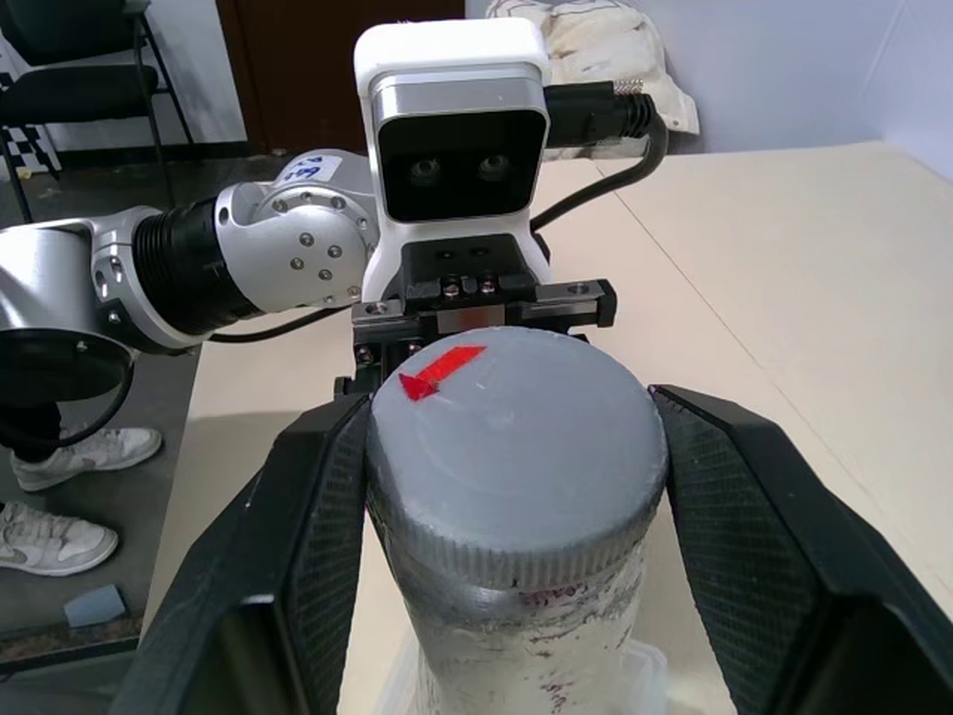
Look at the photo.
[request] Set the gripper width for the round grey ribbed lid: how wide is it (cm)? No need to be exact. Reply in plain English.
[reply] A gripper closing on the round grey ribbed lid needs an opening of about 5 cm.
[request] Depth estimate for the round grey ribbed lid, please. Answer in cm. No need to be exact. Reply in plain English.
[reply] The z-distance from the camera to the round grey ribbed lid is 9 cm.
